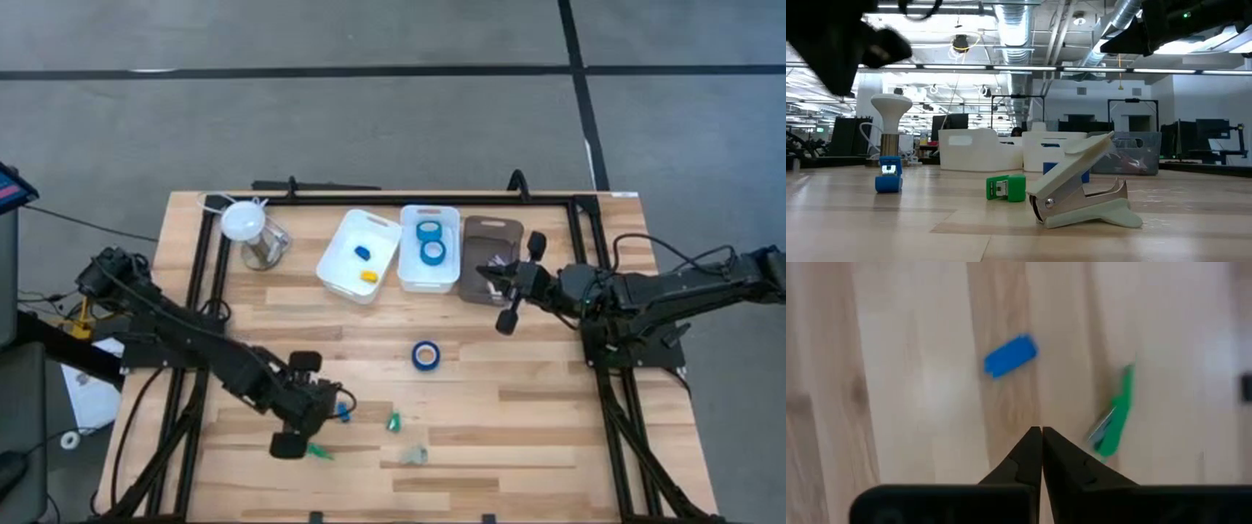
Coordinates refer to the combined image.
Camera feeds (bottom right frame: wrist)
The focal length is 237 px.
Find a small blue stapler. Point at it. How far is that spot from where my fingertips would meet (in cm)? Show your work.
Where the fingertips would meet: at (1042, 436), depth ≈ 11.0 cm
Small blue stapler: at (1010, 355), depth ≈ 16.4 cm
Ahead = object depth - fingertip depth = 16.4 - 11.0 = 5.4 cm
Right of the fingertips ≈ -1.7 cm
Down from the fingertips ≈ -4.7 cm
Straight-line distance = √(ahead² + right² + down²) = √(5.4² + (-1.7)² + (-4.7)²) = 7.4 cm
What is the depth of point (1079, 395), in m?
0.19
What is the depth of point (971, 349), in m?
0.18
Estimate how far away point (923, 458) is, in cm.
18.7
